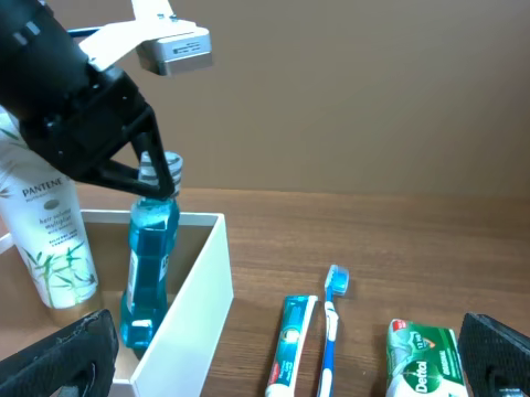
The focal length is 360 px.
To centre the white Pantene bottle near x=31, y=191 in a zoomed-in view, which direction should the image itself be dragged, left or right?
right
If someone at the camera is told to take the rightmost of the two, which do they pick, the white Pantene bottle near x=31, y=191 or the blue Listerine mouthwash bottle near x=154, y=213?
the blue Listerine mouthwash bottle
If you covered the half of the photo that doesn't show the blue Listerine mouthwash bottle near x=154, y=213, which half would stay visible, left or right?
left
